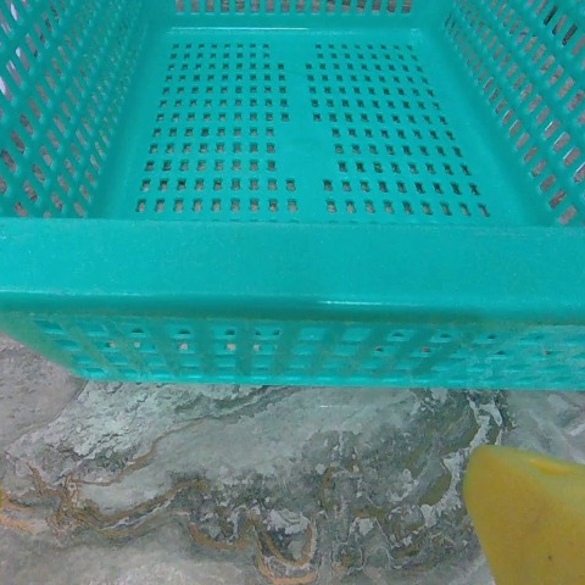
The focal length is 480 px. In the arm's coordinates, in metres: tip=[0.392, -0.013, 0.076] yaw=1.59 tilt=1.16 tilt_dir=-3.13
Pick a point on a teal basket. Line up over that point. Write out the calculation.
Teal basket: pixel (258, 191)
Where the gripper would land: (234, 548)
Gap right in the image ≈ 0.016 m
Gap up in the image ≈ 0.155 m
Image right, in the arm's axes = (cos(yaw), sin(yaw)) = (cos(1.59), sin(1.59)) = (-0.019, 1.000)
Image up, in the arm's axes = (-sin(yaw), cos(yaw)) = (-1.000, -0.019)
Move = gap right × image right + gap up × image up = 0.016 × (-0.019, 1.000) + 0.155 × (-1.000, -0.019) = (-0.155, 0.013) m
New position = tip + move = (0.392, -0.013) + (-0.155, 0.013) = (0.237, 0.000) m
Distance to move = √((-0.155)² + 0.013²) = 0.156 m
Lined up before moving (within 0.02 m)? 0.156 ≥ 0.02, so no
